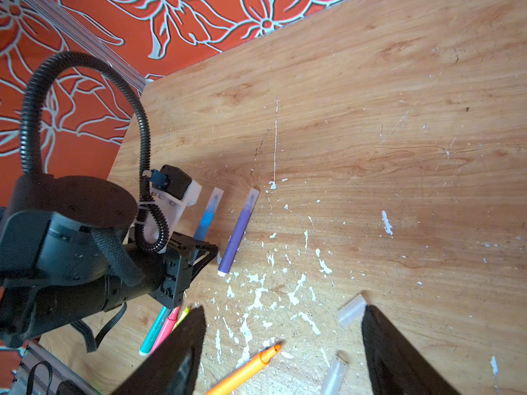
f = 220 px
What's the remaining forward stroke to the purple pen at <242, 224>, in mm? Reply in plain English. The gripper's remaining advance to be level with the purple pen at <242, 224> is 225 millimeters.
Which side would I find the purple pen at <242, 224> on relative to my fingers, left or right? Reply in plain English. Relative to the end effector, the purple pen at <242, 224> falls on the left.
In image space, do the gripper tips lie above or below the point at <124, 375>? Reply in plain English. The gripper tips appear above the point at <124, 375> in the photo.
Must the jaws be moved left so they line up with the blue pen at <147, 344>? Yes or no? Yes
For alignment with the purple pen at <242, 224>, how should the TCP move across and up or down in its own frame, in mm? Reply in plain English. To line the gripper up with the purple pen at <242, 224> in its own frame, it should move 62 millimeters left and 111 millimeters down.
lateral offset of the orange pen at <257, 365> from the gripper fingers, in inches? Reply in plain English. Laterally, the orange pen at <257, 365> lies away from the gripper tips by 1.2 inches left.
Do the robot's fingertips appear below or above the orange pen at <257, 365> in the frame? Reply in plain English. In the frame, the robot's fingertips are above the orange pen at <257, 365>.
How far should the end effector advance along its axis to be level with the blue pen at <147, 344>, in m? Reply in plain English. The axial distance from the jaws to the blue pen at <147, 344> is 0.148 meters.
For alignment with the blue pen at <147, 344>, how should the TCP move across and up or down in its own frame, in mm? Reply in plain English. In the gripper frame, pointing the fingers straight at the blue pen at <147, 344> calls for a shift of 210 millimeters left and 268 millimeters down.
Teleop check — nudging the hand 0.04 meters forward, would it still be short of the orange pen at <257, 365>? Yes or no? Yes
